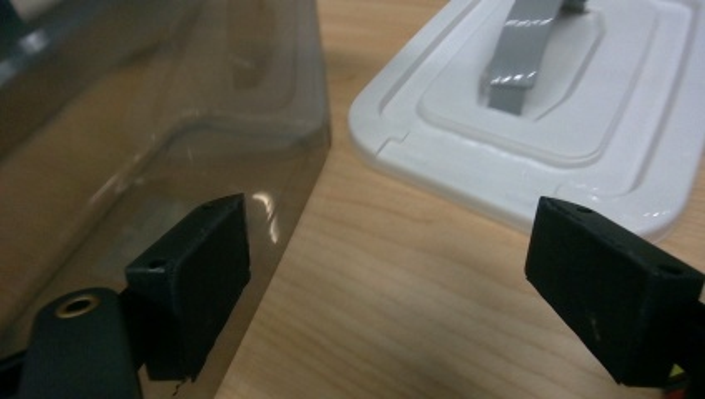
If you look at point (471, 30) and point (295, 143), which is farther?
point (471, 30)

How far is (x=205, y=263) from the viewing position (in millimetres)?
71

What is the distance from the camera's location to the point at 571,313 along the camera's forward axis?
0.08m

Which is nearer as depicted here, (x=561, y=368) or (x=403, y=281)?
(x=561, y=368)

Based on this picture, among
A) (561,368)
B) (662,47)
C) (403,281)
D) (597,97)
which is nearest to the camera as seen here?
(561,368)

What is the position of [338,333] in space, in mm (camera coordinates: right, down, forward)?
(-6, 55, 148)

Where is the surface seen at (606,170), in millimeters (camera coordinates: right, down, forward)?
(119, -13, 167)

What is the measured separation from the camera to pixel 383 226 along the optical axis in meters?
0.18

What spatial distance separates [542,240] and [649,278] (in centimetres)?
2.6

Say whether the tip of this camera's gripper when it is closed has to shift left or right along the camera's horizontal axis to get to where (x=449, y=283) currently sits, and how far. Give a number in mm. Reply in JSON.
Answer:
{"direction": "right", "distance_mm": 33}

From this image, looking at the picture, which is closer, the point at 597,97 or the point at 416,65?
the point at 597,97

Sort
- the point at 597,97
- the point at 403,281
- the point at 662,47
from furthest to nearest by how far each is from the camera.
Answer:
the point at 662,47
the point at 597,97
the point at 403,281

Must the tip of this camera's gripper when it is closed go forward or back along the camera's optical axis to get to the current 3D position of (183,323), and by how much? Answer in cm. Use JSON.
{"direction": "back", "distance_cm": 4.8}

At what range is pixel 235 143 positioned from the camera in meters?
0.23

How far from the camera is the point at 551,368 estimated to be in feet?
0.42

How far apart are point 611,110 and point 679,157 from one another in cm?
3.9

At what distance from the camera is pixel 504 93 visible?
0.633ft

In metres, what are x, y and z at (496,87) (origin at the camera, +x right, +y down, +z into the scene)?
(0.078, -0.060, 0.194)

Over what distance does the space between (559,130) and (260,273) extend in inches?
6.52

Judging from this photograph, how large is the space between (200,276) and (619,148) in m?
0.19

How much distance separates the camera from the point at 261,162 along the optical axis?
0.21 m

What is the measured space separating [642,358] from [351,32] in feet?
0.94

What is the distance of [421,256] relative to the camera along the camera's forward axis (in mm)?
163

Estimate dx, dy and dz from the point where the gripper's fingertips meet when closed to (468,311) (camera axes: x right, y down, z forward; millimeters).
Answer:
(38, 39, 33)

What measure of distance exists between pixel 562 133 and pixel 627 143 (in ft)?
0.10

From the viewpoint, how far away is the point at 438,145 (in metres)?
0.19

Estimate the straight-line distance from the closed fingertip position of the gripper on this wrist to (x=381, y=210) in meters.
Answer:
0.07
